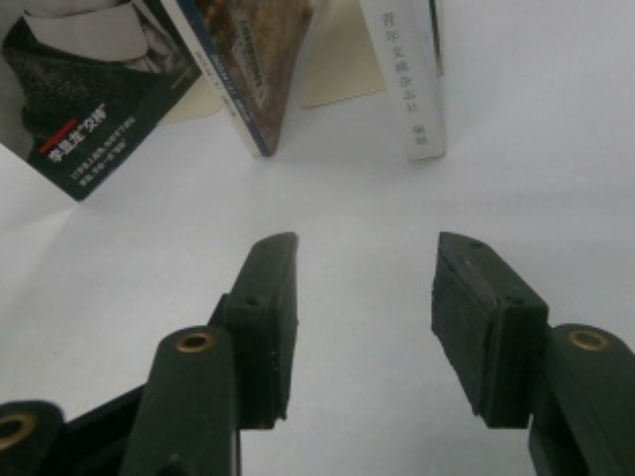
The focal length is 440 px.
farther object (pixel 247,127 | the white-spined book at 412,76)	Pixel 247,127
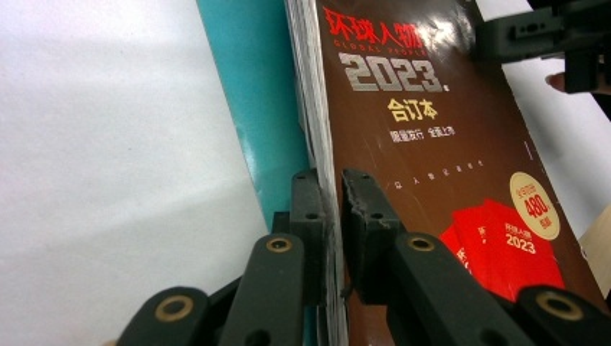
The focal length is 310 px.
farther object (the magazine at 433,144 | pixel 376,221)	The magazine at 433,144
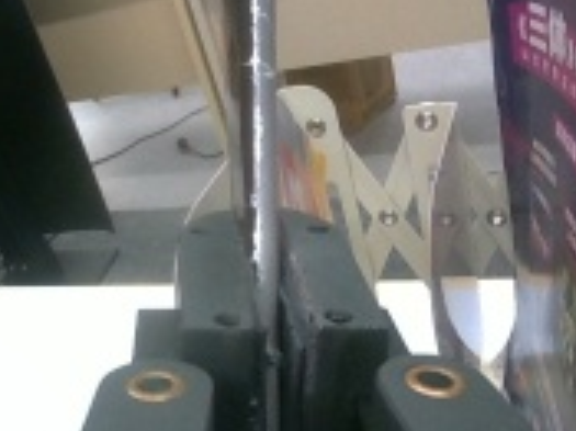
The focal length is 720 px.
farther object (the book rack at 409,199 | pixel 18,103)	Pixel 18,103
